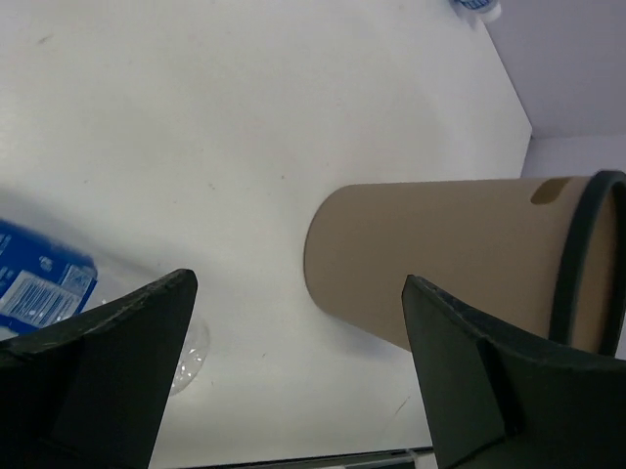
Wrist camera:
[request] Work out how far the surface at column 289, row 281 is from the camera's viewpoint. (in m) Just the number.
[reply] 0.40
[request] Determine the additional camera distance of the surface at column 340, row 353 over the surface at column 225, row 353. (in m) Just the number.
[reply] 0.12
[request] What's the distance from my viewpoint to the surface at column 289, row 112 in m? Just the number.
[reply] 0.37
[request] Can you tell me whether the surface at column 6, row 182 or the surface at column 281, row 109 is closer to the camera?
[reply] surface at column 6, row 182
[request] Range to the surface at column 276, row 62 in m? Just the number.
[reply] 0.35
